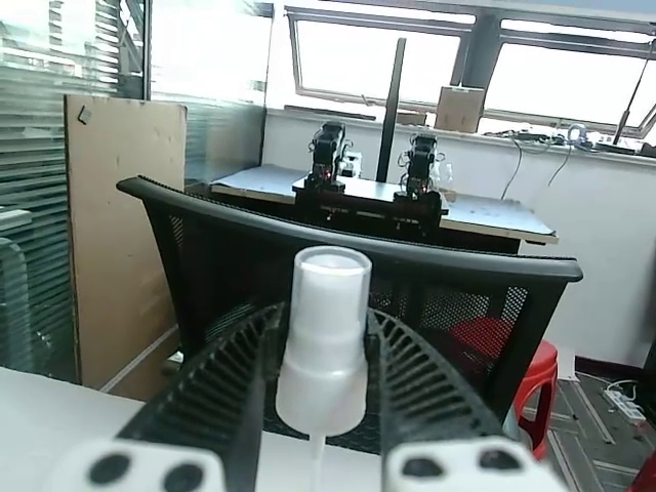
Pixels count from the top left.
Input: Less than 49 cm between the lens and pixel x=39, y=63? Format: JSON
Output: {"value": false}
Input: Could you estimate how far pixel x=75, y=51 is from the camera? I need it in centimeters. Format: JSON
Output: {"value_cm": 99.7}
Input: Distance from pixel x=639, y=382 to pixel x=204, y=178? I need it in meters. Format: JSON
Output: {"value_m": 1.993}
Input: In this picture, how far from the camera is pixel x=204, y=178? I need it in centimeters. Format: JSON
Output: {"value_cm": 167.4}
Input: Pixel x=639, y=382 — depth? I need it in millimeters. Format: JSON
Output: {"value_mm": 1995}
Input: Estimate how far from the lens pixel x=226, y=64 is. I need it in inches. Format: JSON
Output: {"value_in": 66.1}
